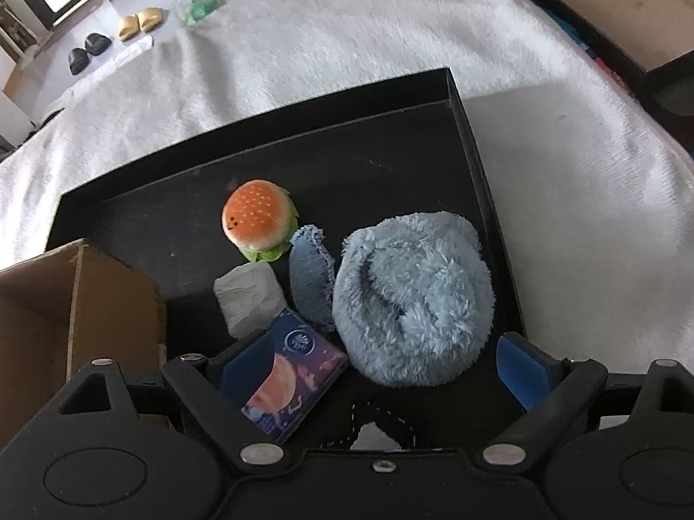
**Question:** To slide the purple packet at x=291, y=386 toward the big light blue fuzzy plush at x=412, y=297, which way should I push it, left or right, from the camera's view?
**Answer:** right

**Question:** If this picture were rotated 90 degrees clockwise, which of the burger plush at x=260, y=226 or the purple packet at x=291, y=386 would be further left?
**Answer:** the purple packet

**Question:** In 'from the camera, the big light blue fuzzy plush at x=412, y=297 is on the ___ of the purple packet at x=291, y=386', which option is correct, right or left?
**Answer:** right

